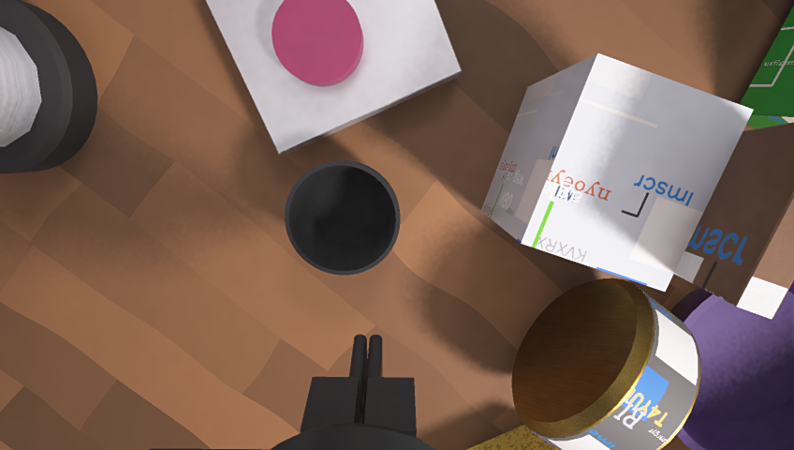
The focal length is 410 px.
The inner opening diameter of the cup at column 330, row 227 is 5.0 cm.
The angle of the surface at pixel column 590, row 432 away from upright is 65°.
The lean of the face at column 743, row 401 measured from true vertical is 90°.
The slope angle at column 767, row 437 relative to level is 65°.
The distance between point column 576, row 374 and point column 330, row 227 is 14.1 cm.
